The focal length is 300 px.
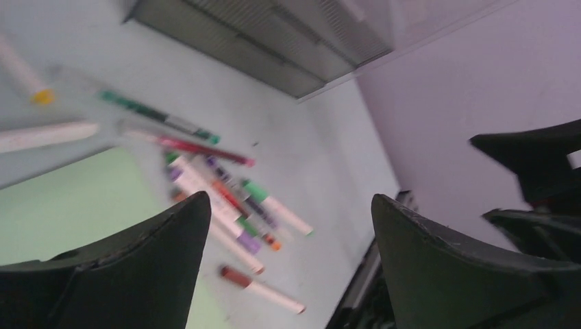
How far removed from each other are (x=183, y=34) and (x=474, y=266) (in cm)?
31.2

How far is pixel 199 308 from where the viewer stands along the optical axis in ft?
0.846

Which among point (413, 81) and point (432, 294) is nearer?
point (432, 294)

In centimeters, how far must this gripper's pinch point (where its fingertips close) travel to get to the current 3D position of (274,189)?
22.0

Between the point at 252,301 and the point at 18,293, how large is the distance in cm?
28.0

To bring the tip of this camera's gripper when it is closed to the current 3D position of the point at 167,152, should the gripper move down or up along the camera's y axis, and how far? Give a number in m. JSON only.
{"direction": "up", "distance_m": 0.030}

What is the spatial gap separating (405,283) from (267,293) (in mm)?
234

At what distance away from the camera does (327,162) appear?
1.562ft

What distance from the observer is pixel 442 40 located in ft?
1.874

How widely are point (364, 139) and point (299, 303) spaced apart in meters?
0.359

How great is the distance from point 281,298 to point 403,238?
252 mm

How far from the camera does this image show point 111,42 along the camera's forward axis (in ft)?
0.837

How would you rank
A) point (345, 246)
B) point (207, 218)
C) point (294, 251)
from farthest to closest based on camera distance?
point (345, 246), point (294, 251), point (207, 218)

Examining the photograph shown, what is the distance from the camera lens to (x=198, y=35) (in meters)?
0.295

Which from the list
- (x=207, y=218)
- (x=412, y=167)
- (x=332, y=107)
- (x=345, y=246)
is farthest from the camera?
(x=412, y=167)

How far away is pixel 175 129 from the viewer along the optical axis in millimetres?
283

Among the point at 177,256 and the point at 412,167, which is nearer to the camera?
the point at 177,256

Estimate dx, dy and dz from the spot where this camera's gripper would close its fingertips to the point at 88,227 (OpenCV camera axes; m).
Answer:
(-0.145, 0.027, 0.060)

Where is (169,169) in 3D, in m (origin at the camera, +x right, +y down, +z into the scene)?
(-0.112, 0.004, 0.268)

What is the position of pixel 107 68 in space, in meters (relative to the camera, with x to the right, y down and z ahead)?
(-0.156, -0.082, 0.247)

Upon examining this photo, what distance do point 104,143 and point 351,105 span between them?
45.8 centimetres

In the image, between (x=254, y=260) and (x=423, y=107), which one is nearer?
(x=254, y=260)

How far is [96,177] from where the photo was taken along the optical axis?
0.221 meters

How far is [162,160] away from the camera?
0.867 ft

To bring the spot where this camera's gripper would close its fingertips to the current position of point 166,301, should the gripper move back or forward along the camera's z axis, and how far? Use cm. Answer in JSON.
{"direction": "back", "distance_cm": 5.0}

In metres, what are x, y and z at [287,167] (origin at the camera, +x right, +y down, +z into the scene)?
(-0.006, 0.003, 0.396)

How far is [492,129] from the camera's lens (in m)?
0.590
